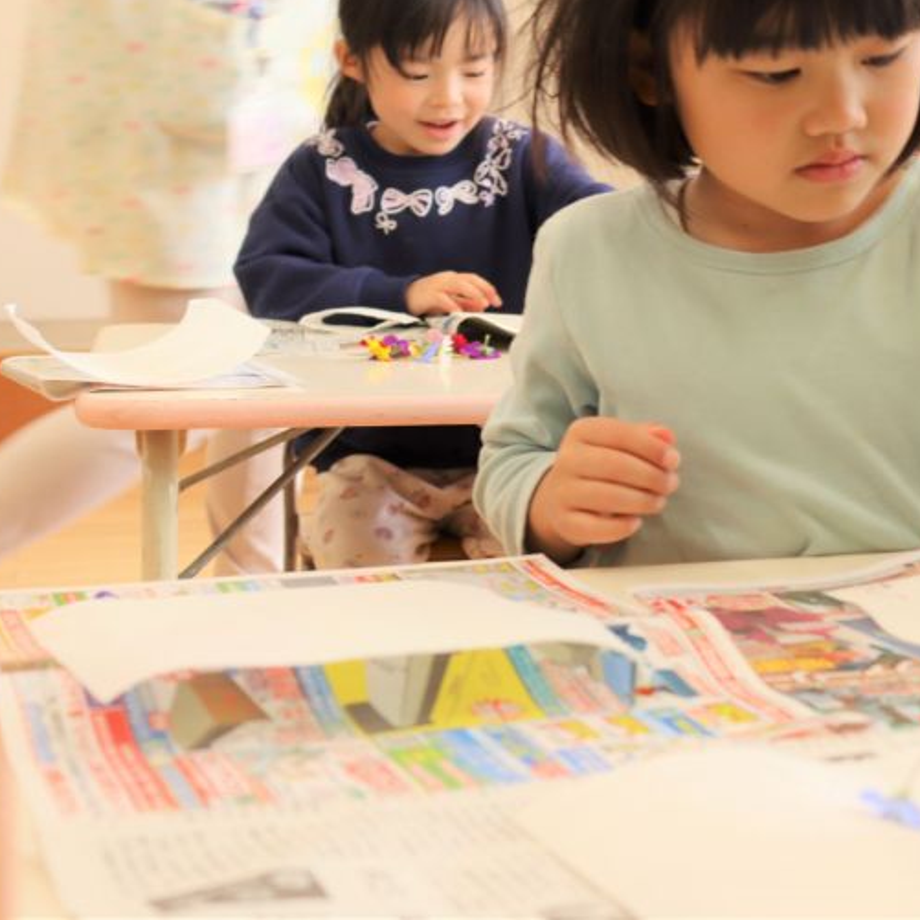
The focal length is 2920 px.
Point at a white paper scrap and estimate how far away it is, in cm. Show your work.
Position in the image: (294, 630)
Edge pixels: (41, 641), (636, 652)
Apparent size = sqrt((636 - 41)^2 + (652 - 641)^2) = 595 px
Actual size: about 25.5 cm
Distance from the camera = focal length * actual size / apparent size = 2920 * 25.5 / 595 = 125.1 cm
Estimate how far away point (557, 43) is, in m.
1.588
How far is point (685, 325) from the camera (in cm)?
156.8
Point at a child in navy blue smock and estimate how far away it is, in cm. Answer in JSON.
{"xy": [404, 221], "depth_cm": 271.1}
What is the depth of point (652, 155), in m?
1.600
